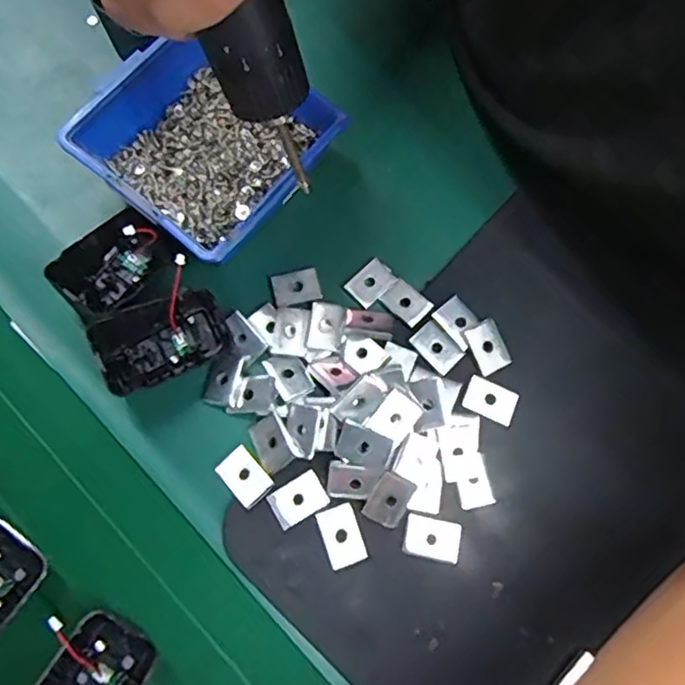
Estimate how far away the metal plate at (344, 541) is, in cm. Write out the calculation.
Endpoints: (332, 507), (351, 566)
True size ≈ 3.2 cm
Apparent size = √((351 − 332)² + (566 − 507)²) = 62 px
Focal length ≈ 630 px
Distance from the camera = focal length × true size / apparent size = 630 × 3.2 / 62 = 32.5 cm
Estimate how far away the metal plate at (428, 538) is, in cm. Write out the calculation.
Endpoints: (404, 533), (460, 545)
True size ≈ 3.0 cm
Apparent size = √((460 − 404)² + (545 − 533)²) = 57 px
Distance from the camera = focal length × true size / apparent size = 630 × 3.0 / 57 = 33.2 cm
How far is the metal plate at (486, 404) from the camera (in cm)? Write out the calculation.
Endpoints: (466, 389), (514, 412)
True size ≈ 3.0 cm
Apparent size = √((514 − 466)² + (412 − 389)²) = 53 px
Distance from the camera = focal length × true size / apparent size = 630 × 3.0 / 53 = 35.7 cm
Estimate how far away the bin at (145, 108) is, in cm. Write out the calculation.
Endpoints: (120, 66), (287, 201)
True size ≈ 12.3 cm
Apparent size = √((287 − 120)² + (201 − 66)²) = 215 px
Distance from the camera = focal length × true size / apparent size = 630 × 12.3 / 215 = 36.0 cm
